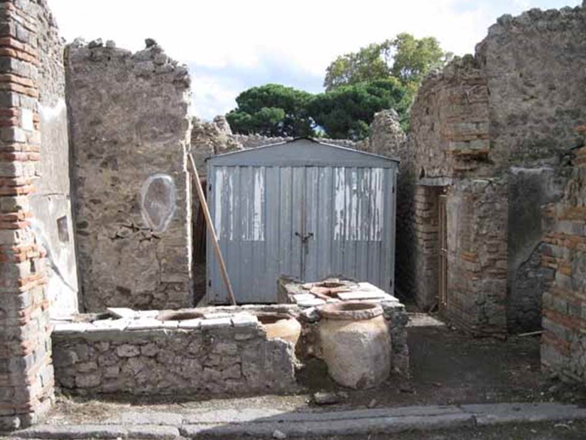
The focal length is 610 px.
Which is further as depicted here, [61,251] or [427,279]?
[427,279]

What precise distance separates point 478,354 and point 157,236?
447 cm

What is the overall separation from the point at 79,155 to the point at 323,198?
12.3ft

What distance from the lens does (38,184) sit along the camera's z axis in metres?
6.13

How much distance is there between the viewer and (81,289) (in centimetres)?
828

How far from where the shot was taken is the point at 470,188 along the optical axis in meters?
8.12

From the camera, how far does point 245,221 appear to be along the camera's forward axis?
970cm

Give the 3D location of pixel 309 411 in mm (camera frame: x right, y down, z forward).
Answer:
(146, 1675, 5363)

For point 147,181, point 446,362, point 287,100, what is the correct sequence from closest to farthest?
point 446,362 → point 147,181 → point 287,100

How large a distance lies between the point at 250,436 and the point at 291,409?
0.57 m

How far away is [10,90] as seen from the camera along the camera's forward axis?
182 inches

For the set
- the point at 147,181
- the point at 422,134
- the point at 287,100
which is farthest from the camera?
the point at 287,100

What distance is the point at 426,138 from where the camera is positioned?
9.71 metres

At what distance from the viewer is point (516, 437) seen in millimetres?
4883

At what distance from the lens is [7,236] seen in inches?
184

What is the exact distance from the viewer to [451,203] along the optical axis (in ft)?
28.6

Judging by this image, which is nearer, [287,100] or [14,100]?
[14,100]

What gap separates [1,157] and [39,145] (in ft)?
2.07

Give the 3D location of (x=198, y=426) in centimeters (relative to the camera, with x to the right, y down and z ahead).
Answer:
(-77, 168, 500)

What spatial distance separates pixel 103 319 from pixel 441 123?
541 cm

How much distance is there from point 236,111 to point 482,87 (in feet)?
80.9

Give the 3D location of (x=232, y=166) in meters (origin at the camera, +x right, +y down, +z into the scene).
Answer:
(-0.95, -0.85, 9.65)

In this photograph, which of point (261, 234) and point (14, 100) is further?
point (261, 234)
